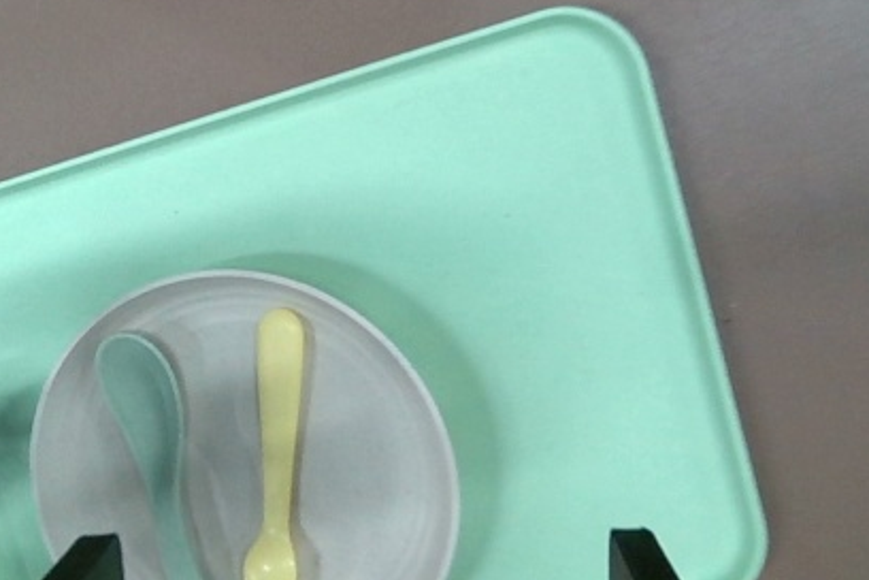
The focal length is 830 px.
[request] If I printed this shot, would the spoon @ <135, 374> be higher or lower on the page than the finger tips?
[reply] Higher
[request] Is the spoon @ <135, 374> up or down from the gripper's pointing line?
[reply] Down
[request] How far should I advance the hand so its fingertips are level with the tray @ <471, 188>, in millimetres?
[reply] Approx. 201 mm
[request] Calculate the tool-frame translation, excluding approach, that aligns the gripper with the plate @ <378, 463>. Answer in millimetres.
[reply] 8 mm left; 64 mm down
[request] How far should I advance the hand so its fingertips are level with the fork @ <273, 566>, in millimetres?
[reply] Approx. 204 mm
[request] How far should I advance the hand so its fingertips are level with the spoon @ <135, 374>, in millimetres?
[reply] Approx. 205 mm
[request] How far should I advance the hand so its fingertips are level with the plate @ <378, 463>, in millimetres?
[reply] Approx. 205 mm
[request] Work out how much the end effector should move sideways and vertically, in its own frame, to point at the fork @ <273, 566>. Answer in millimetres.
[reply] 56 mm left; 113 mm down
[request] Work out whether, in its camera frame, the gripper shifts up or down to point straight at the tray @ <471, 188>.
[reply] Up
